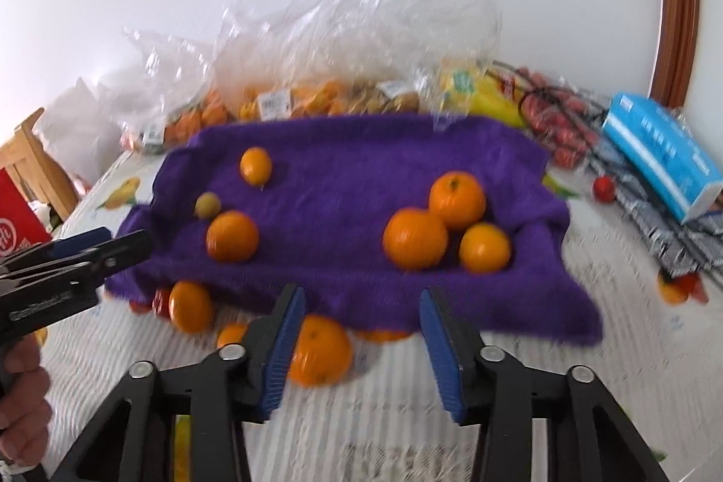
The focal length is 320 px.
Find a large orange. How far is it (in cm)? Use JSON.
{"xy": [414, 242], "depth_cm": 19.3}
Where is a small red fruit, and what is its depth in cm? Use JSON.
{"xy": [604, 191], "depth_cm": 24.0}
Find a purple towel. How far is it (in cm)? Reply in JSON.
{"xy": [343, 173], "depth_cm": 30.6}
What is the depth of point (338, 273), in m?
0.179
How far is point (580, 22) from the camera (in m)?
0.339
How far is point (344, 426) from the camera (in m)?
0.145
